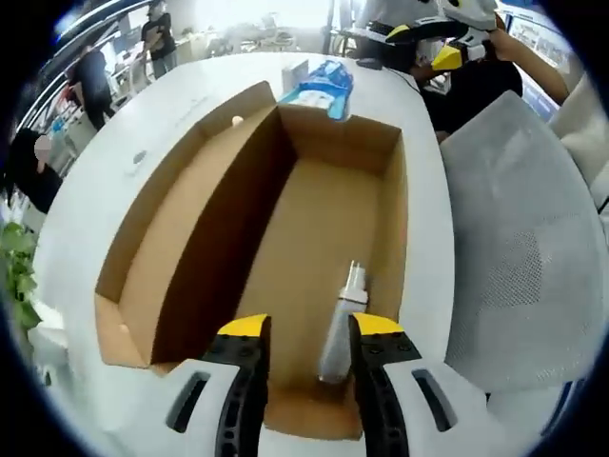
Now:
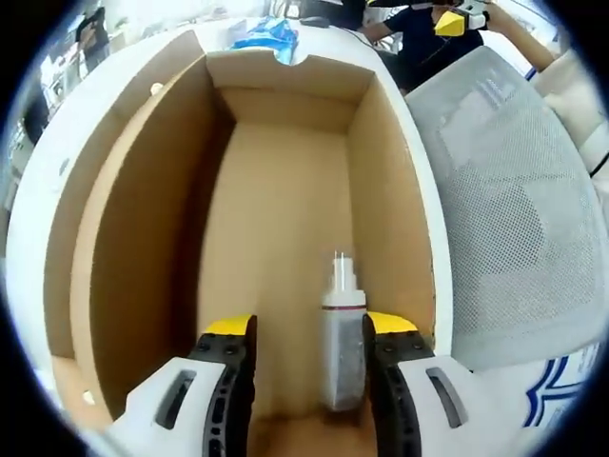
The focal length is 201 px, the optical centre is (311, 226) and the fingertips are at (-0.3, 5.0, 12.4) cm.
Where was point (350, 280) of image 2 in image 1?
[360, 283]
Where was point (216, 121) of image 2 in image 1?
[282, 155]
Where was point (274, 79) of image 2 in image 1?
[327, 130]
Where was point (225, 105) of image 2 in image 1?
[290, 143]
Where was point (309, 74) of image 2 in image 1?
[352, 129]
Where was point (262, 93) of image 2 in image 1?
[318, 138]
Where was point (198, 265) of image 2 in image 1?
[251, 262]
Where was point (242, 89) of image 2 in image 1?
[303, 133]
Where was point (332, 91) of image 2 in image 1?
[369, 143]
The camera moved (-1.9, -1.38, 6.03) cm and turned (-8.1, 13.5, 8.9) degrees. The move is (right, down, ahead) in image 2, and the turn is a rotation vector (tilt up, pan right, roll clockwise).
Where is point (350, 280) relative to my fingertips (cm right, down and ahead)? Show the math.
In image 1: (360, 283)
Lens distortion: small
Corrected for the turn = (360, 283) rotated by (8.1, -13.5, -8.9) degrees = (317, 248)
Shift in x = 317 − 350 = -33 px
Pixels from centre = 317 − 311 = 6 px
Depth = (focal length × move right − pixels from centre × move ahead) / shift = (201 × (-1.9) − 6 × 6.03) / (-33) = (-381.9 − 36.18) / (-33) = -418.08 / (-33) = 12.7 cm
Right of the camera ≈ 2.6 cm
Down from the camera ≈ 3.5 cm
From the fingertips = (right, down, depth) − fingertips = (2.6, 3.5, 12.7) − (-0.3, 5.0, 12.4) = (2.9, -1.5, 0.3) cm
If I closed now, would that point be between the fingertips? maybe
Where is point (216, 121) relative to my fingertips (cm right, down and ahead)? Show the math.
In image 1: (282, 155)
Lens distortion: too large to triangulate
Depth ≈ 16.8 cm
Right of the camera ≈ -9.7 cm
Down from the camera ≈ -10.8 cm
From the fingertips = (right, down, depth) − fingertips = (-9.7, -10.8, 16.8) − (-0.3, 5.0, 12.4) = (-9.4, -15.8, 4.4) cm
If I closed now, would that point be between the fingertips? no
